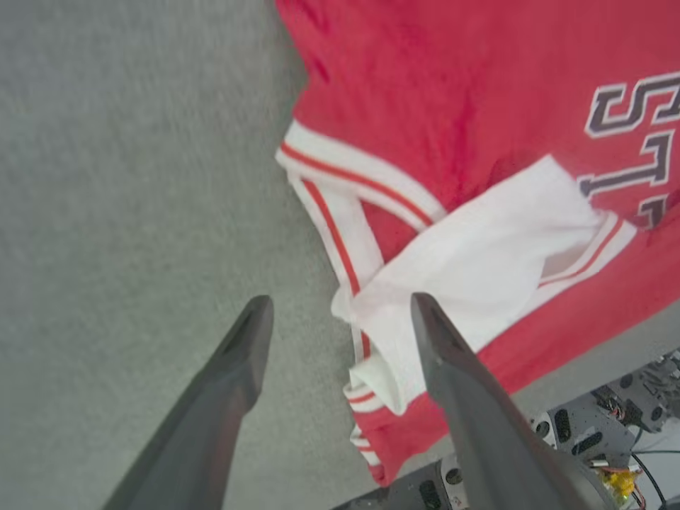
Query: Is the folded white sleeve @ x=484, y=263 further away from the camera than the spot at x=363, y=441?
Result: no
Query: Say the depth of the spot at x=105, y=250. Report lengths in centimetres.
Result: 15.1 centimetres, roughly.
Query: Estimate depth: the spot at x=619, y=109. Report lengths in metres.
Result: About 0.174 metres from the camera.
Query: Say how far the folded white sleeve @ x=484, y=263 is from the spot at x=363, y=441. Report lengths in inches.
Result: 4.9 inches or so.
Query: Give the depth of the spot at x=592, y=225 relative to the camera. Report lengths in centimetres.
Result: It's roughly 18.5 centimetres from the lens.
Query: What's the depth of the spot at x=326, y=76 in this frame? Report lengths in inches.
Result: The spot at x=326, y=76 sits about 5.7 inches away.
